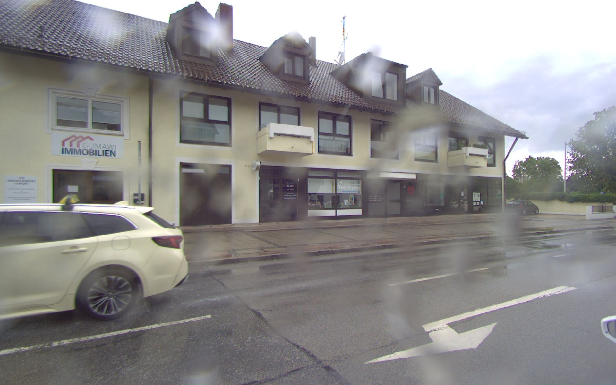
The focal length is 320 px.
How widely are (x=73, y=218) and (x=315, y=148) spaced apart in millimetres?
13036

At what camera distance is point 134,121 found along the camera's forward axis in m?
12.5

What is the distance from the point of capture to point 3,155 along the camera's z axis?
1058 centimetres

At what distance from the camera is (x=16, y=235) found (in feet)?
12.1

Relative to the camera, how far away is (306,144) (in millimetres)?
14787

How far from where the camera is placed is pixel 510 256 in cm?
809

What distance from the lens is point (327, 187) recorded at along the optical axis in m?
17.3

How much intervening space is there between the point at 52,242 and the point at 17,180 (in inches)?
384

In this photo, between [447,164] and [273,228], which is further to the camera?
[447,164]

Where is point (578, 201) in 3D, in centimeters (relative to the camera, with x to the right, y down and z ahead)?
(2567, 65, 3020)

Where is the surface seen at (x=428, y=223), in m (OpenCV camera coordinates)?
(6.39, 1.47, 17.10)

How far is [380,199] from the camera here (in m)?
18.6

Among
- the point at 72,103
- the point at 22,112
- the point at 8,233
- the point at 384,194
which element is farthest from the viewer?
the point at 384,194

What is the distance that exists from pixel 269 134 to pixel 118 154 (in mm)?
5951

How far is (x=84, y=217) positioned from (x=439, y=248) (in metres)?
8.58

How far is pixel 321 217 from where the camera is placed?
16484mm

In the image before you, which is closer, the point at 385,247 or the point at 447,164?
the point at 385,247

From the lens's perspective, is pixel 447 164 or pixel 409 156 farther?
pixel 447 164

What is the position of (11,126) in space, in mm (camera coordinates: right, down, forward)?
(-10121, -2222, 10681)

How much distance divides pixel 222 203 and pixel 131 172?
3.78 m

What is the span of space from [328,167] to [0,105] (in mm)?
13072

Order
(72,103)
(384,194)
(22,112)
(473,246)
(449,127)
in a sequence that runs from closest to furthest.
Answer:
(473,246) → (22,112) → (72,103) → (384,194) → (449,127)

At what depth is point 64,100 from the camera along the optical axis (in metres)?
11.8
